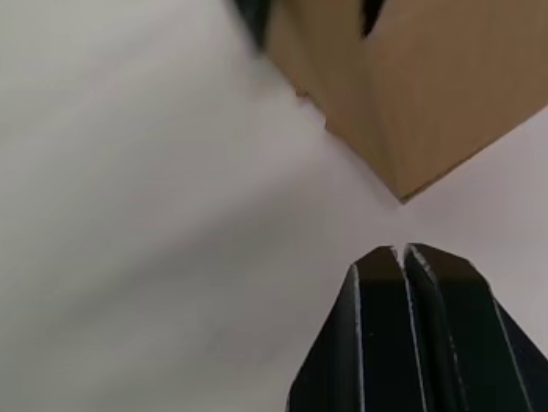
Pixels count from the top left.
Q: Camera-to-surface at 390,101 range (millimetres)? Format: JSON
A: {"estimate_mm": 169}
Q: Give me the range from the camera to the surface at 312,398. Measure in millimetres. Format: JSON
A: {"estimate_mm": 64}
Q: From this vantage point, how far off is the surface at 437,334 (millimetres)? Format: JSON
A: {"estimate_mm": 68}
